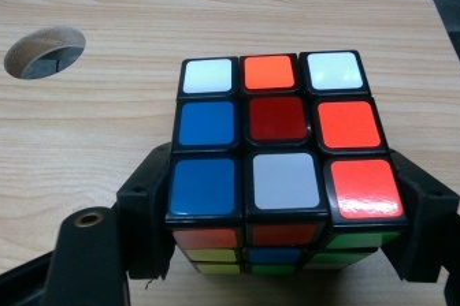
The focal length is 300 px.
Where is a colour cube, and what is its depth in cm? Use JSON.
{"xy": [285, 206], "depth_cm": 6.0}
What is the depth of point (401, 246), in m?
0.069
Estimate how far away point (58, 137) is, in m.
0.151
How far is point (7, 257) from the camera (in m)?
0.120
